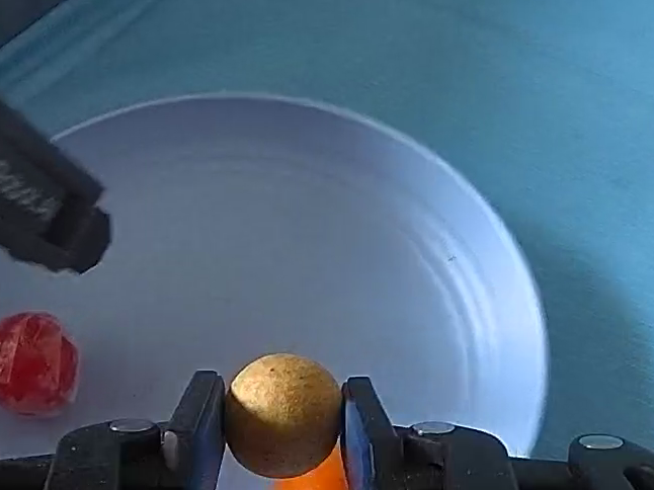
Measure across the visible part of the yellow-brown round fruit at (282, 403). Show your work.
Actual span ≈ 2.2 cm
Edge pixels: (282, 354), (282, 478)
Apparent span = 478 - 354 = 124 px
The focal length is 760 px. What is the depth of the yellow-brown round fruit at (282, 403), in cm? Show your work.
Depth = focal length · actual span / apparent span = 760 · 2.2 / 124 = 13.5 cm
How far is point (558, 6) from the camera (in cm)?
37.2
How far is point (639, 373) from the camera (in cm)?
23.3
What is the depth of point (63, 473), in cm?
8.3
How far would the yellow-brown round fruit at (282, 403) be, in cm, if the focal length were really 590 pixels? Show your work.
Depth = focal length · actual span / apparent span = 590 · 2.2 / 124 = 10.5 cm
